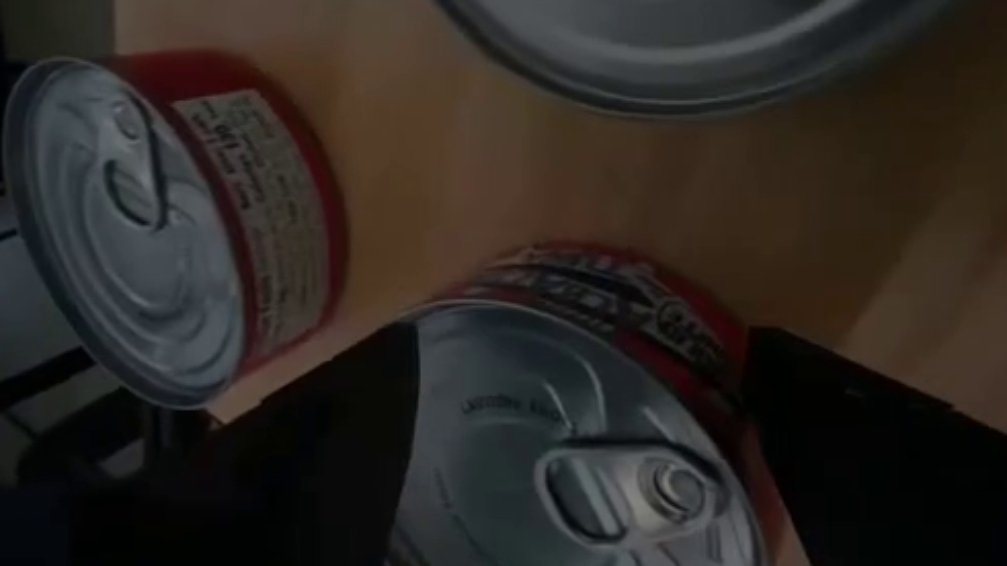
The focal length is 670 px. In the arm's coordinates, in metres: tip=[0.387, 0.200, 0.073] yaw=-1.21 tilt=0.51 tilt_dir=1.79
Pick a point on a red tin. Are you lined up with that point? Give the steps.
Red tin: at (579, 464)
Going straight down, the gripper lands at: (595, 359)
Error right in the image ≈ 0.001 m
Error up in the image ≈ -0.015 m
Image right, in the arm's axes = (cos(yaw), sin(yaw)) = (cos(-1.21), sin(-1.21)) = (0.353, -0.936)
Image up, in the arm's axes = (-sin(yaw), cos(yaw)) = (0.936, 0.353)
Move = error right · image right + error up · image up = 0.001 · (0.353, -0.936) + (-0.015) · (0.936, 0.353) = (-0.014, -0.006) m
Goal = tip + move = (0.387, 0.200) + (-0.014, -0.006) = (0.373, 0.194) m
Distance to move = √((-0.014)² + (-0.006)²) = 0.015 m
Lined up (within 0.02 m)? 0.015 < 0.02, so yes
